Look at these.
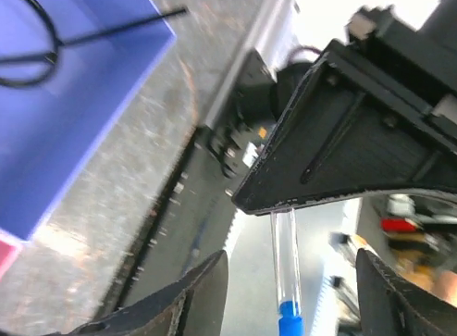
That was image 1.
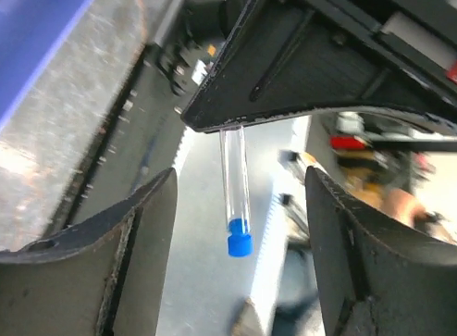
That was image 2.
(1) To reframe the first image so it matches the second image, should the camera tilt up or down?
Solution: down
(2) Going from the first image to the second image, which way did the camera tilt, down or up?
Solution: down
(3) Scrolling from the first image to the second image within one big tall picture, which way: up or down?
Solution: down
